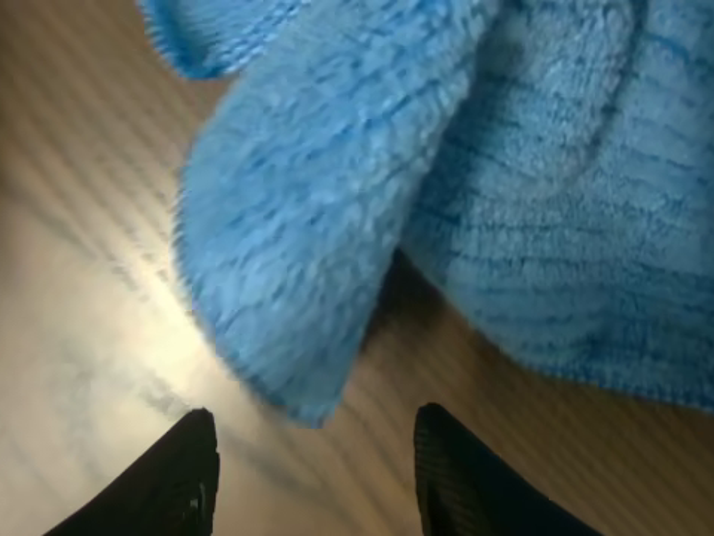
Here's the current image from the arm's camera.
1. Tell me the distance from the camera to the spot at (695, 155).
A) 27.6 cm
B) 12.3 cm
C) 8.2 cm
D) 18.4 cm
B) 12.3 cm
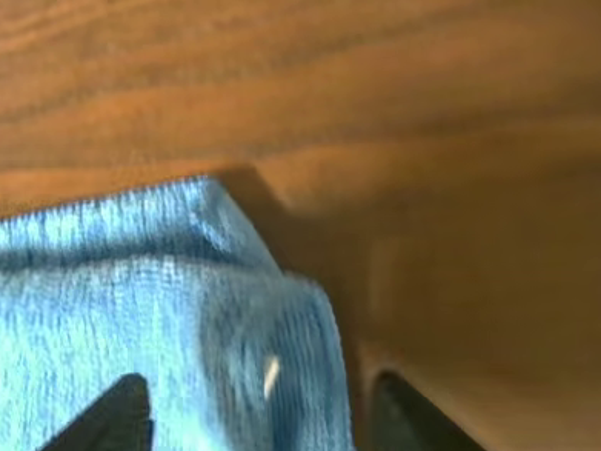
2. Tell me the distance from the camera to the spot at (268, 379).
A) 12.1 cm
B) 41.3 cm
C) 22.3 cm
A) 12.1 cm
